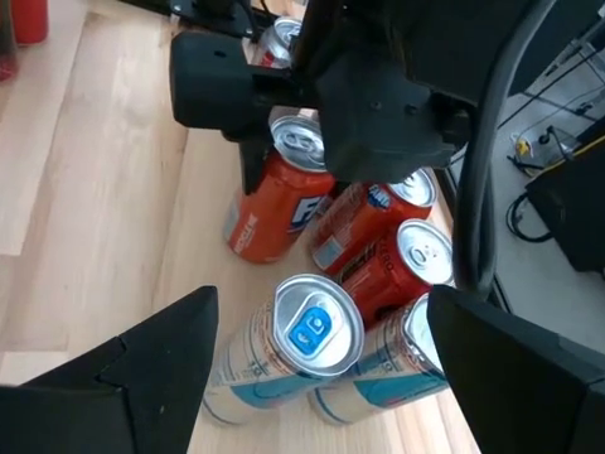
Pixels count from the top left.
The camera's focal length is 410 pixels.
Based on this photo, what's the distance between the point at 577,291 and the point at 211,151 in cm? 230.1
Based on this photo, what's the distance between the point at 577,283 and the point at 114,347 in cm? 257.4
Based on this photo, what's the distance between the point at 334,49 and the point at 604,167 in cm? 237.4
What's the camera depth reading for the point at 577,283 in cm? 216.0
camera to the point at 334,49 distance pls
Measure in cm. 20.1
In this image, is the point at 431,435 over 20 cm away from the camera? Yep.
